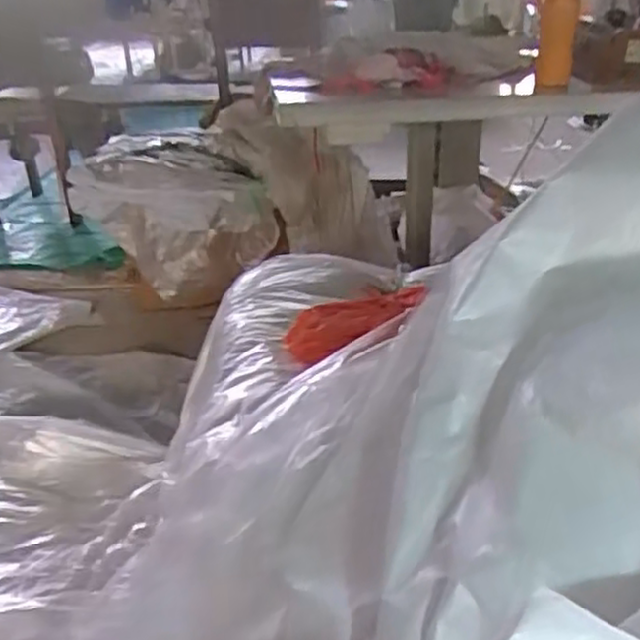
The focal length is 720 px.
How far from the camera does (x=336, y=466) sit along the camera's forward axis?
2.153 feet

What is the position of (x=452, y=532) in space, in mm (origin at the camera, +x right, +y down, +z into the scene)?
(95, 152, 511)

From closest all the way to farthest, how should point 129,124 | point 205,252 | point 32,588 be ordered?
1. point 32,588
2. point 205,252
3. point 129,124

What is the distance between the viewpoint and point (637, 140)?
1.923ft

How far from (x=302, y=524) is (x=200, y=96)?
76.95 inches

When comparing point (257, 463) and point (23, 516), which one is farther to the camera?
point (23, 516)

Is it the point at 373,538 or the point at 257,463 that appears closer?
the point at 373,538

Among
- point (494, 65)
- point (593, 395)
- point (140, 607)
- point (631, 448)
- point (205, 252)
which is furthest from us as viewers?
point (205, 252)

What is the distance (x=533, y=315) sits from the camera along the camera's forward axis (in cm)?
58.7

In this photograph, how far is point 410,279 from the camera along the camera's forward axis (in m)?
1.191

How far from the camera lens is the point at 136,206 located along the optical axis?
1.770 metres

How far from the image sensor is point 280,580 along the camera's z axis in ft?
2.003

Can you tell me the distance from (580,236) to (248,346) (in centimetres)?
52.7

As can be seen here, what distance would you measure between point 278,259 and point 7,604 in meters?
0.662

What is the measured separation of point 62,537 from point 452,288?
2.901 feet

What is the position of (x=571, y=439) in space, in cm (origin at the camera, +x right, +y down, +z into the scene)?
(17.2, 8.2, 48.4)

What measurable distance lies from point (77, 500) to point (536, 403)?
1033mm

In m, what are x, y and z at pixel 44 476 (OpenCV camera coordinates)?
(-0.520, 0.296, 1.384)

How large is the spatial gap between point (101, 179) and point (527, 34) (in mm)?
1075

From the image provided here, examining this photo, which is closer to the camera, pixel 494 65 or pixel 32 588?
pixel 32 588

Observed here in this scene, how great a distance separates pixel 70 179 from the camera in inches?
72.41

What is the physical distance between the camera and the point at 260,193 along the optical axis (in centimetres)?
185.5

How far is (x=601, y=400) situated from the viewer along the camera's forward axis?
0.488 metres
